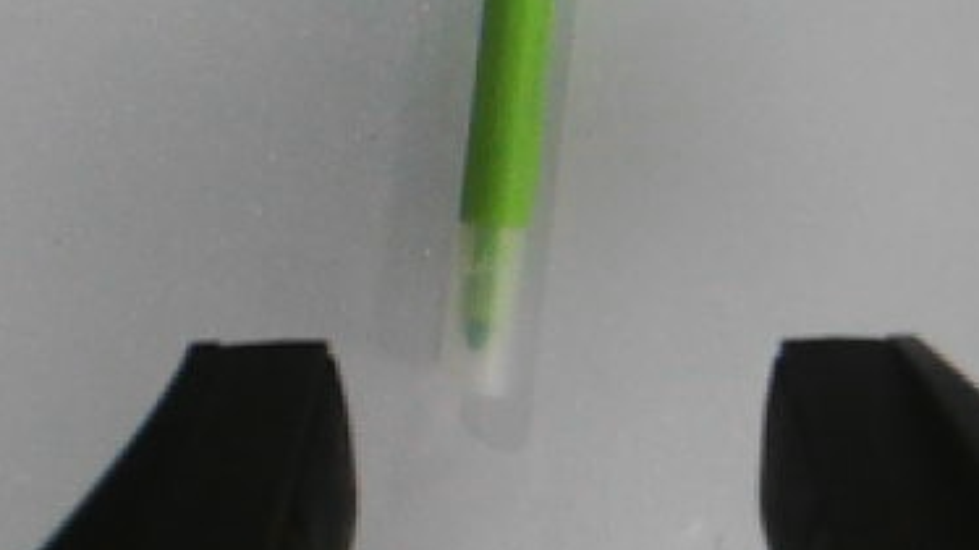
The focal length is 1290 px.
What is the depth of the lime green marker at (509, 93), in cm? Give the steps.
Actual size ~ 1.5 cm
Opposite edges: (475, 90), (543, 96)
Size in pixels = sqrt((543 - 475)**2 + (96 - 90)**2) = 68 px
Depth = focal length * actual size / size in pixels = 1290 * 1.5 / 68 = 28.5 cm
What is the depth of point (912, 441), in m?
0.096
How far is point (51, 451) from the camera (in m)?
0.281
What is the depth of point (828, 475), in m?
0.092
